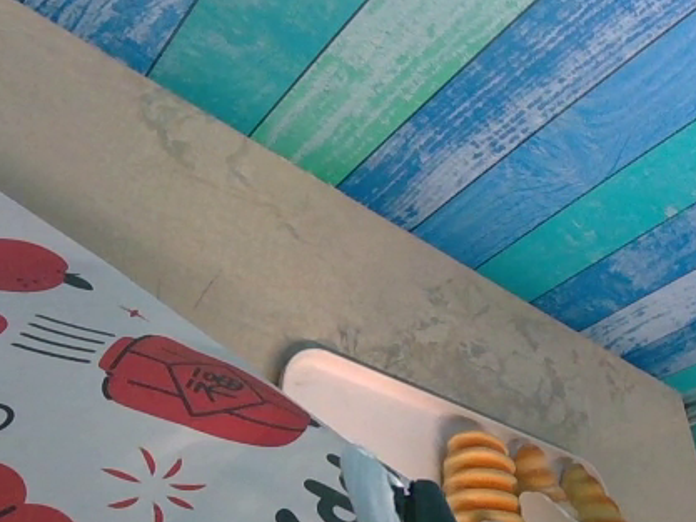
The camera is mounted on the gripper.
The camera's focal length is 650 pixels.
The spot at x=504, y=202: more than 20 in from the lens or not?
yes
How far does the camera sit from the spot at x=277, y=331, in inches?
18.8 in
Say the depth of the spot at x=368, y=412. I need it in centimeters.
48.9 cm
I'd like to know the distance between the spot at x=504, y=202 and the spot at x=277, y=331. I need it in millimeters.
280 mm
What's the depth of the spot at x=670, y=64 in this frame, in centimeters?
51.2 cm
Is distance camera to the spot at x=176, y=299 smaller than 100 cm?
yes
